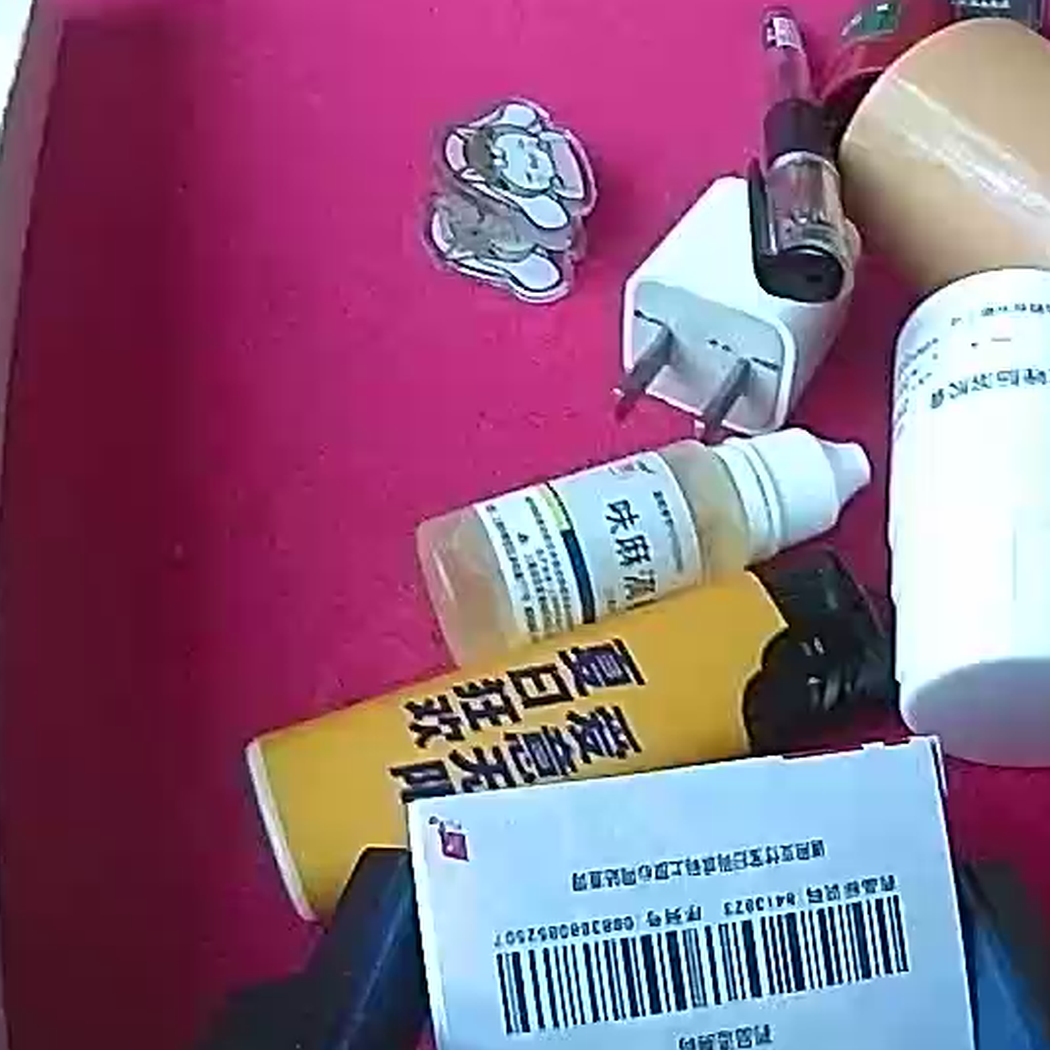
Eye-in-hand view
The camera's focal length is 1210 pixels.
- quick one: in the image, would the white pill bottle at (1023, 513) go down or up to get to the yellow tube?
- Down
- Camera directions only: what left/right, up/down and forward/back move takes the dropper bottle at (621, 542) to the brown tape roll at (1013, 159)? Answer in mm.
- 56mm right; 57mm up; 17mm forward
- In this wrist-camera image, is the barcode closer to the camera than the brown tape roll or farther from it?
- Closer
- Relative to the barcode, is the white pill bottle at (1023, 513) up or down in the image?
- Up
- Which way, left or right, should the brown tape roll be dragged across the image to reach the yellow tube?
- Left
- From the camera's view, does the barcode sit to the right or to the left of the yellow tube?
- Right
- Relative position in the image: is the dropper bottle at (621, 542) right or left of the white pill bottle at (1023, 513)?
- Left
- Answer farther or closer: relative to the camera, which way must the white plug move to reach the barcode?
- Closer
